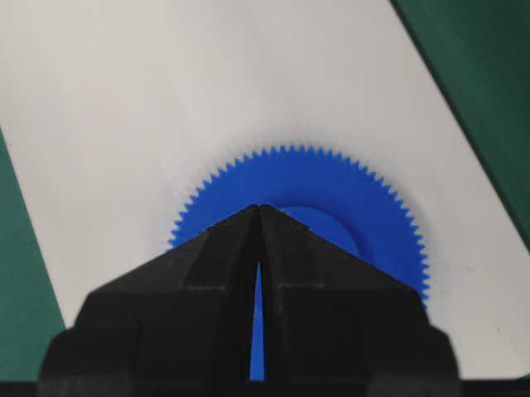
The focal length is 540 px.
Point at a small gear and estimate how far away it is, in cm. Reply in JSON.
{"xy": [348, 194], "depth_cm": 27.4}
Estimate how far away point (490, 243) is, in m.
0.280
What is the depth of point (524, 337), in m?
0.267
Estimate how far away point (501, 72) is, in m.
0.336
